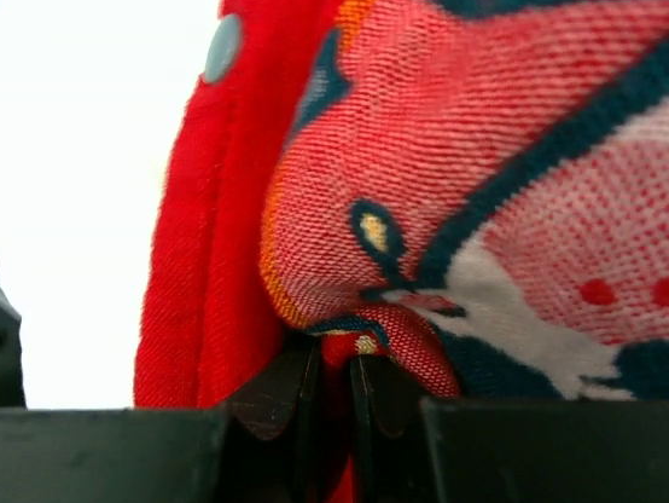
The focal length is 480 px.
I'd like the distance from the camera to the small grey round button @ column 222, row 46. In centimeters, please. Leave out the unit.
11.9
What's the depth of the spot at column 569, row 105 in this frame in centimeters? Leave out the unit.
7.4
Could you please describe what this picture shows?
A close-up shows dark gripper fingers at a bunched fold of red fabric with a colourful woven pattern, against a bright white background.
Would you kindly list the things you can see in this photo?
Patterned red fabric, a small round grey stud, dark gripper fingers.
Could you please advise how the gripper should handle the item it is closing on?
Pinch a fold and lift gently.
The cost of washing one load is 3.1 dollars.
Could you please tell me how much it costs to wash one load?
3.1 dollars
